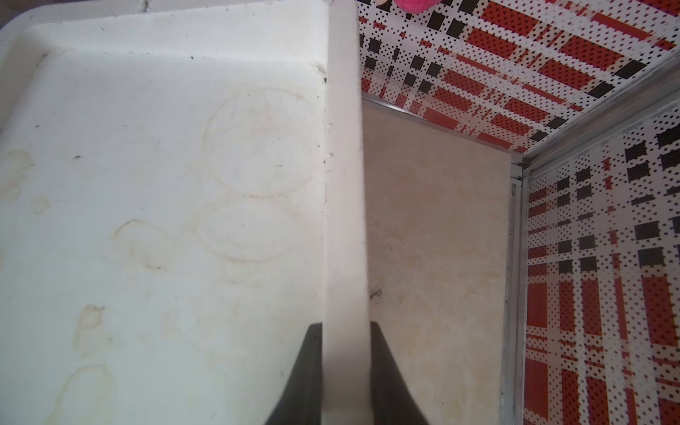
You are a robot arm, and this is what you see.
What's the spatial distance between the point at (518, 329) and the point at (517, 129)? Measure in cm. about 33.7 centimeters
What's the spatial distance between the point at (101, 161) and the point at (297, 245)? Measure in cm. about 11.1 centimeters
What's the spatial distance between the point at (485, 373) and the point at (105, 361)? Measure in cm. about 42.7 centimeters
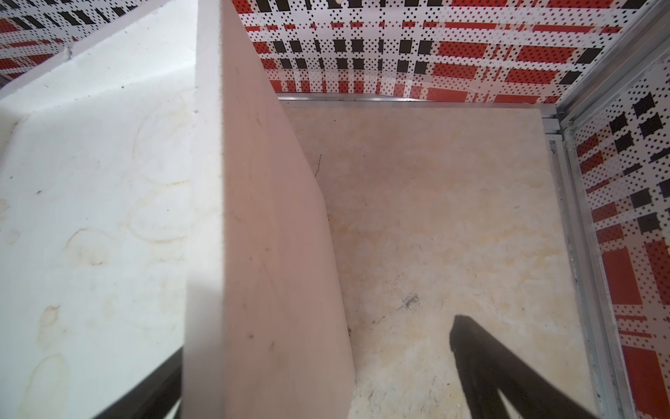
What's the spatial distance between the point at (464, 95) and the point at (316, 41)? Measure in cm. about 28.3 centimeters
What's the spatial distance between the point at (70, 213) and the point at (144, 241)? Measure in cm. about 5.6 centimeters
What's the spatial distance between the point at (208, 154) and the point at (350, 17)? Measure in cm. about 39.0 centimeters
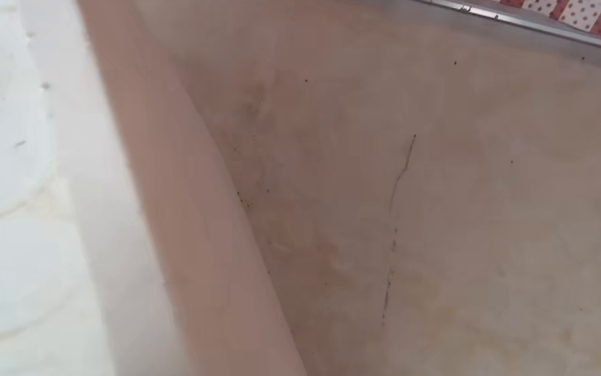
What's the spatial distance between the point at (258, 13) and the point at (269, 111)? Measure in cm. about 10.1 centimeters
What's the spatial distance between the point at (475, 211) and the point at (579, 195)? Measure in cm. about 8.0 centimeters
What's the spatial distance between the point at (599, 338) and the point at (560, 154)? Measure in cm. about 13.3 centimeters
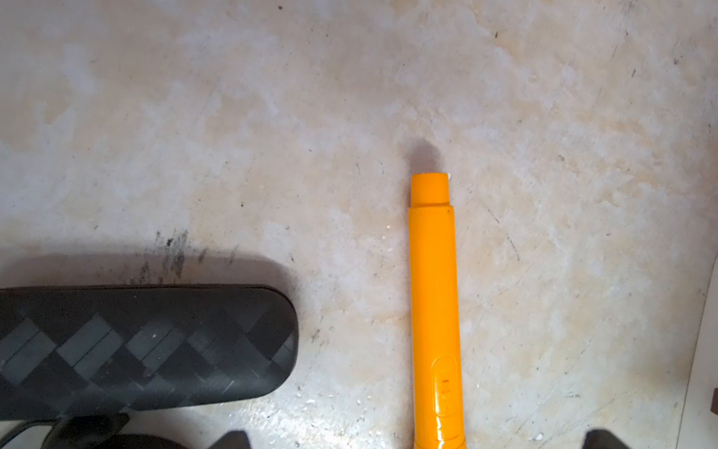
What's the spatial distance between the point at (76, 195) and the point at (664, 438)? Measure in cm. about 49.9 centimeters
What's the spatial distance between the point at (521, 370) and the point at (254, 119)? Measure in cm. about 26.0 centimeters
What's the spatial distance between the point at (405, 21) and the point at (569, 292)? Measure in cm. about 23.0 centimeters
